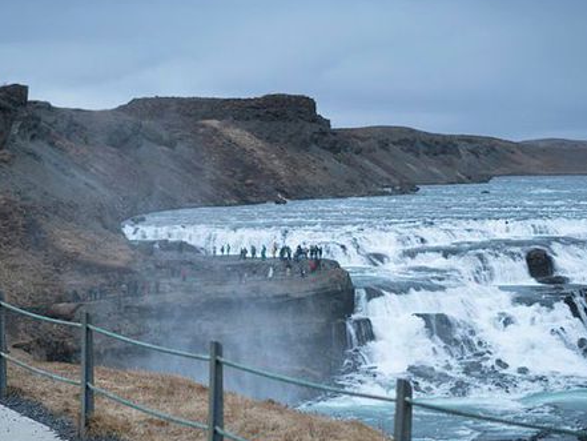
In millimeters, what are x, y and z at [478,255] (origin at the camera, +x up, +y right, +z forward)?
(-1305, 6922, 41702)

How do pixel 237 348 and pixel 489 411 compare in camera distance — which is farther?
pixel 237 348

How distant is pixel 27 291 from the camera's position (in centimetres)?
3744

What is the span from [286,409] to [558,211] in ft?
185

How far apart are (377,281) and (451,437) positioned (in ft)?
54.6

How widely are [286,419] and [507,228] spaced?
41.9m

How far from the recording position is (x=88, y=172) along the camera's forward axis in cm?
7484

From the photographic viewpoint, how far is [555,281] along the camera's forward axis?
130 ft

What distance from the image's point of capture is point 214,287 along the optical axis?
1300 inches

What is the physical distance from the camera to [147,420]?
10.8 metres

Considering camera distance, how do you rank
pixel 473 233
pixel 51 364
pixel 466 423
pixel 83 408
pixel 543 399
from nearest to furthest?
1. pixel 83 408
2. pixel 51 364
3. pixel 466 423
4. pixel 543 399
5. pixel 473 233

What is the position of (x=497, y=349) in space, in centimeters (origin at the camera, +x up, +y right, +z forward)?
(-379, 595, 3251)

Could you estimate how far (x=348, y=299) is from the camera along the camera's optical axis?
34689 mm

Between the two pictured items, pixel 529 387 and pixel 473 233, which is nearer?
pixel 529 387

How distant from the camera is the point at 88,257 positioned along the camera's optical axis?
42.7 metres

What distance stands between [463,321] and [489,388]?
249 inches

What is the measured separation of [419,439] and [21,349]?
9.98 metres

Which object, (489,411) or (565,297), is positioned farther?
(565,297)

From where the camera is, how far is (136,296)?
1249 inches

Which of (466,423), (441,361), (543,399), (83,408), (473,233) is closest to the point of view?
(83,408)

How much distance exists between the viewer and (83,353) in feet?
30.9

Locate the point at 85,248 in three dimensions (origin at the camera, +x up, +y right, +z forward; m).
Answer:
(-1.13, -8.45, 44.42)

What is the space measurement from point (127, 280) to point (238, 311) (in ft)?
15.1
